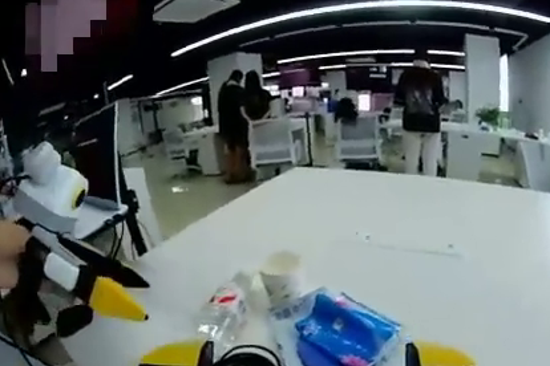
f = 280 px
**Would a stick that only spans the distance from the camera to the thin white strip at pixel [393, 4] be long enough to touch the paper cup from the camera?**
yes

**In a nearest-first ordering of the paper cup and the thin white strip by distance from the camera, would placing the thin white strip first be correct or wrong?**
wrong

**If someone pokes the right side of the thin white strip from the camera's perspective, does it slide farther or closer with respect to the paper cup?**
closer

**On a mirror-reversed display of this view, which side of the thin white strip would the paper cup show up on, right or left?**
right

